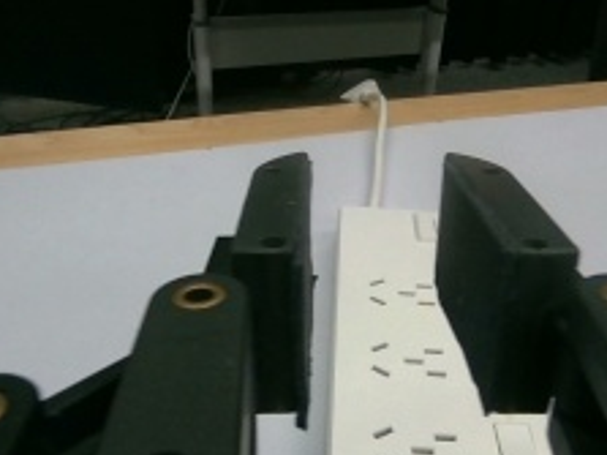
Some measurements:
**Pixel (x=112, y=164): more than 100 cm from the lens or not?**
no

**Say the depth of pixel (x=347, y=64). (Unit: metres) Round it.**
2.29 m

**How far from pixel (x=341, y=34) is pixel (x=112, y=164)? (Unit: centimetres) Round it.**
149 cm

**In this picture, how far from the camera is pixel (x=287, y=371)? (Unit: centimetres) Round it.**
9 cm

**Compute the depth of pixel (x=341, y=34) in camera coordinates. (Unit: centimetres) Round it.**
181 cm

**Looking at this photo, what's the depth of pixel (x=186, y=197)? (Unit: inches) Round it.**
16 in

